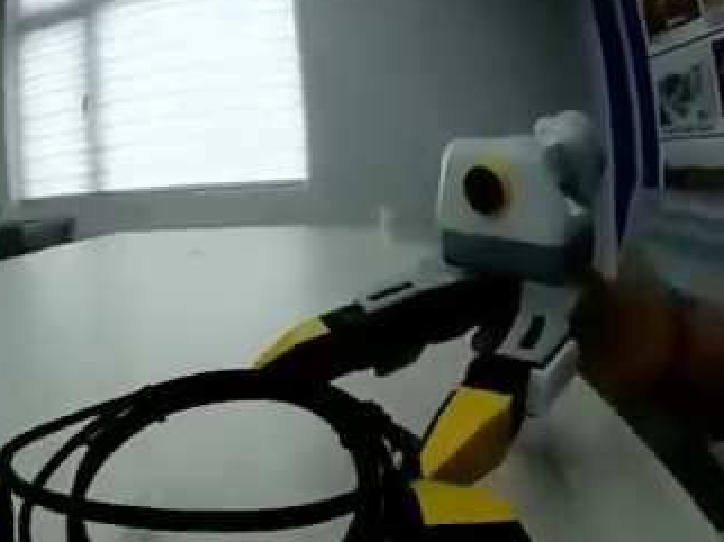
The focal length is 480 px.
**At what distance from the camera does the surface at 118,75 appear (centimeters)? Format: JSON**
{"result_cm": 216}

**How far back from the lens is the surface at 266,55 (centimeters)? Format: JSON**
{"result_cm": 216}

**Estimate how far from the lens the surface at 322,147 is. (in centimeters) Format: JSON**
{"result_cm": 219}

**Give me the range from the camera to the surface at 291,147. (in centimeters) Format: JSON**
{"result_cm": 224}

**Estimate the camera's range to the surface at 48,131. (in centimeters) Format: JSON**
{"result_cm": 220}

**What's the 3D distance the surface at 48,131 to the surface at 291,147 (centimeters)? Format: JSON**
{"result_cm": 143}

